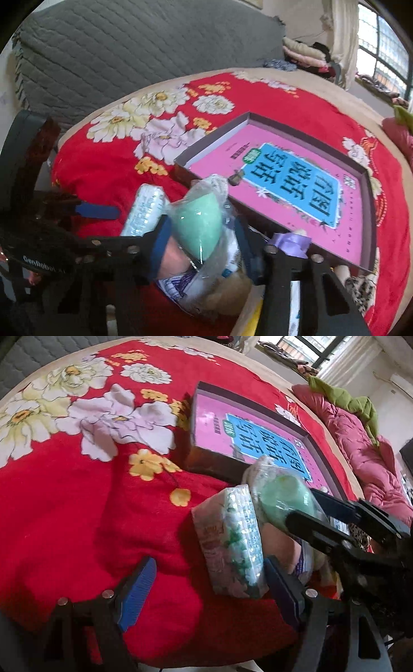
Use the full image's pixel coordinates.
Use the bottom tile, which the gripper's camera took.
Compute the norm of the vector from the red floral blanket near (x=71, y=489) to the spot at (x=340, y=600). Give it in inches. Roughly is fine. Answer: approximately 8 inches
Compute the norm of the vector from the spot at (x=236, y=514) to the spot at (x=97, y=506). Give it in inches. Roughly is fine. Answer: approximately 4 inches
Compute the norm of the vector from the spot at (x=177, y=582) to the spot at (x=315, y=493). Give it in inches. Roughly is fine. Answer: approximately 6 inches
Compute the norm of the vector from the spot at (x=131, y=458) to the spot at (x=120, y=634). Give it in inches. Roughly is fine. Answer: approximately 5 inches
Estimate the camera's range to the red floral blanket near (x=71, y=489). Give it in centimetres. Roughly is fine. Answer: approximately 11 centimetres
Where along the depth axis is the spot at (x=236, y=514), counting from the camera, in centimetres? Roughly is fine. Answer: approximately 11 centimetres
